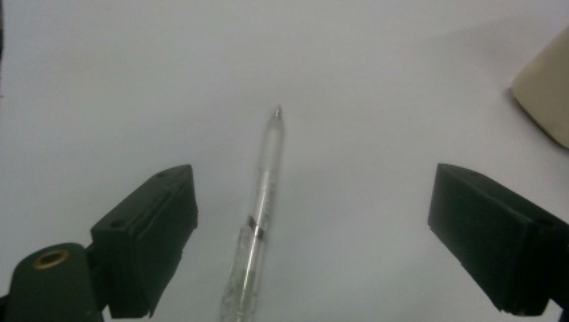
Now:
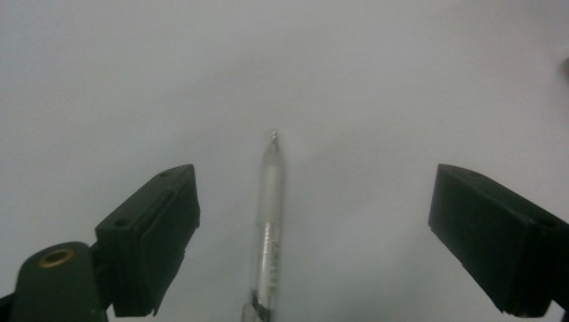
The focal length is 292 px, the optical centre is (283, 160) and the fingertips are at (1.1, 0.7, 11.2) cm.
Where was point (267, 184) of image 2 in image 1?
[267, 148]
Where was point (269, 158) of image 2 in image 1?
[271, 125]
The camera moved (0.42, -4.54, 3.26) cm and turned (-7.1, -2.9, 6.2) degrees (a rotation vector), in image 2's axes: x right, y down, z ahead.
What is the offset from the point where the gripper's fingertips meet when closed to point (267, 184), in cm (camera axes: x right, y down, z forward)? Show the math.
In image 1: (267, 148)
Lens distortion: small
Without the rotation = (267, 148) rotated by (7.1, 2.9, -6.2) degrees = (278, 113)
Disparity in y = 113 - 184 = -71 px
Pixels from centre = 113 - 160 = -47 px
Depth = (focal length * move down - pixels from centre * move ahead) / disparity = (292 * (-4.54) - (-47) * 3.26) / (-71) = (-1325.68 - (-153.22)) / (-71) = -1172.46 / (-71) = 16.5 cm
Right of the camera = (x - centre x) * depth / focal length = (267 - 283) * 16.5 / 292 = -0.9 cm
Down from the camera = (y - centre y) * depth / focal length = (184 - 160) * 16.5 / 292 = 1.4 cm
From the fingertips = (right, down, depth) - fingertips = (-0.9, 1.4, 16.5) - (1.1, 0.7, 11.2) = (-2.0, 0.7, 5.3) cm
Between the fingers? no
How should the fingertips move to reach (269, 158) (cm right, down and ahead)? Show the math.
In image 1: (271, 125)
Lens distortion: small
Without the rotation = (271, 125) rotated by (7.1, 2.9, -6.2) degrees = (280, 88)
Disparity in y = 88 - 158 = -70 px
Pixels from centre = 88 - 160 = -72 px
Depth = (focal length * move down - pixels from centre * move ahead) / disparity = (292 * (-4.54) - (-72) * 3.26) / (-70) = (-1325.68 - (-234.72)) / (-70) = -1090.96 / (-70) = 15.6 cm
Right of the camera = (x - centre x) * depth / focal length = (269 - 283) * 15.6 / 292 = -0.7 cm
Down from the camera = (y - centre y) * depth / focal length = (158 - 160) * 15.6 / 292 = -0.1 cm
From the fingertips = (right, down, depth) - fingertips = (-0.7, -0.1, 15.6) - (1.1, 0.7, 11.2) = (-1.8, -0.8, 4.4) cm
Between the fingers? no
